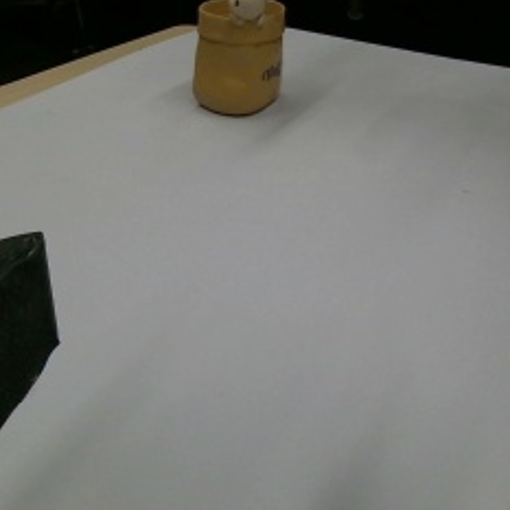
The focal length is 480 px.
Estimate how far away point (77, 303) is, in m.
0.236
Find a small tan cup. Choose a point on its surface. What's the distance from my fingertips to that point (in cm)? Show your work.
Where the fingertips would meet: at (294, 279), depth: about 11.4 cm
Small tan cup: at (237, 58), depth: about 37.9 cm
Forward = object depth - fingertip depth = 37.9 - 11.4 = 26.5 cm
Right of the fingertips: about -2.3 cm
Down from the fingertips: about -15.9 cm
Straight-line distance = sqrt(forward^2 + right^2 + down^2) = sqrt(26.5^2 + (-2.3)^2 + (-15.9)^2) = 31.0 cm
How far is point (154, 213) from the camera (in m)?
0.297
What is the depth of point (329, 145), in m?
0.373
